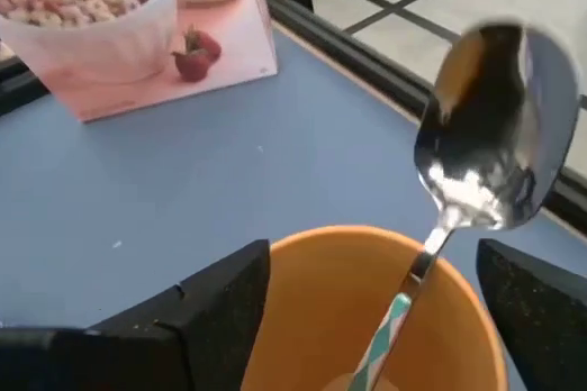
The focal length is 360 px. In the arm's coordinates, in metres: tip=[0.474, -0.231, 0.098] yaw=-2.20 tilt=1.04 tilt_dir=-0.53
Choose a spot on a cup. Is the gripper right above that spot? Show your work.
Cup: at (339, 265)
Going straight down, the gripper lands at: (371, 252)
Gap right in the image ≈ -0.011 m
Gap up in the image ≈ 0.000 m
Image right, in the arm's axes = (cos(yaw), sin(yaw)) = (cos(-2.20), sin(-2.20)) = (-0.589, -0.808)
Image up, in the arm's axes = (-sin(yaw), cos(yaw)) = (0.808, -0.589)
Move = gap right × image right + gap up × image up = -0.011 × (-0.589, -0.808) + 0.000 × (0.808, -0.589) = (0.006, 0.009) m
New position = tip + move = (0.474, -0.231) + (0.006, 0.009) = (0.480, -0.222) m
Distance to move = √(0.006² + 0.009²) = 0.011 m
Lined up (within 0.02 m)? 0.011 < 0.02, so yes
